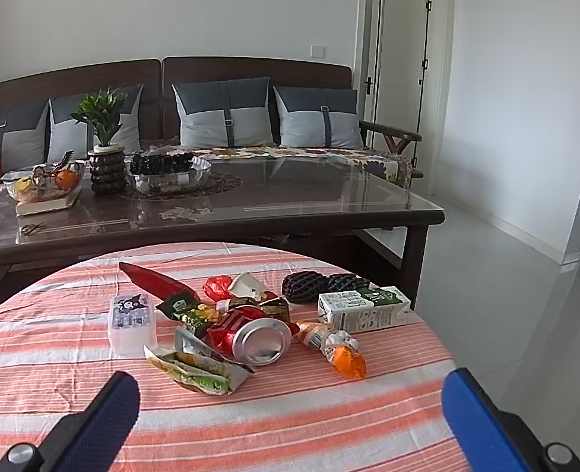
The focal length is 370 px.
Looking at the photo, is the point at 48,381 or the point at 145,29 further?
the point at 145,29

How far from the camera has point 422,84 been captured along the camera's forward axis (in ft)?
9.909

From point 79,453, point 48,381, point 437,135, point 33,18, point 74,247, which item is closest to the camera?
point 79,453

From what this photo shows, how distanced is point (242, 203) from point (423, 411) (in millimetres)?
650

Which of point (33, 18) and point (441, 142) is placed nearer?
point (33, 18)

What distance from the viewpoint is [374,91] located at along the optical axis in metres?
3.601

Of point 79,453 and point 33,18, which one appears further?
point 33,18

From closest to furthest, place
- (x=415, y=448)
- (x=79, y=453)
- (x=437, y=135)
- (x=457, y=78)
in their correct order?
(x=79, y=453) < (x=415, y=448) < (x=457, y=78) < (x=437, y=135)

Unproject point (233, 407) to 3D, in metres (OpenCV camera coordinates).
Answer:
(-0.057, 0.169, 0.332)

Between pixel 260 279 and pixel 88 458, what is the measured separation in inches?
20.53

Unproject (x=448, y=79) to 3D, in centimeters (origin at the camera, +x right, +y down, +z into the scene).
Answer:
(137.3, -140.5, 278.6)

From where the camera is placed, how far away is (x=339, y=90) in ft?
7.755

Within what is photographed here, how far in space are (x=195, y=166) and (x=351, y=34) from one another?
2.119m

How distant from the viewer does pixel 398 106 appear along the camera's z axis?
333.8 centimetres

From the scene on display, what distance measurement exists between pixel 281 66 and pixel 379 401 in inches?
92.00

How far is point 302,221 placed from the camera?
794 mm

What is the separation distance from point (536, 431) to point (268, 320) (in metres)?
0.966

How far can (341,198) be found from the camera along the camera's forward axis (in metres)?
0.956

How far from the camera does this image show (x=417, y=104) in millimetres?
3103

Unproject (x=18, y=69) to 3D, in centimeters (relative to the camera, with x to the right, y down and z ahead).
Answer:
(-174.2, -114.6, 170.7)

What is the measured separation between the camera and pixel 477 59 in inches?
95.92

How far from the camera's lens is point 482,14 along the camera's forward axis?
2.256 meters

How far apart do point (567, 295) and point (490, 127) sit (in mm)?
1461
